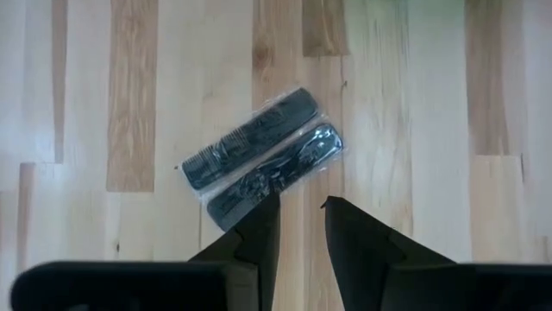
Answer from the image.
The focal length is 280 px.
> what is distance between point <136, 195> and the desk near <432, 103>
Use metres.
around 0.264 metres
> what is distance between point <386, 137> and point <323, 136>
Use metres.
around 0.052 metres
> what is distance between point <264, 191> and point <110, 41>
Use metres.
around 0.198 metres
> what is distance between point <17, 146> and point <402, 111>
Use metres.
around 0.350 metres
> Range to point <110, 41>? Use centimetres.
around 25.7 centimetres
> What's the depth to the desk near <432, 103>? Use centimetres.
around 22.6 centimetres
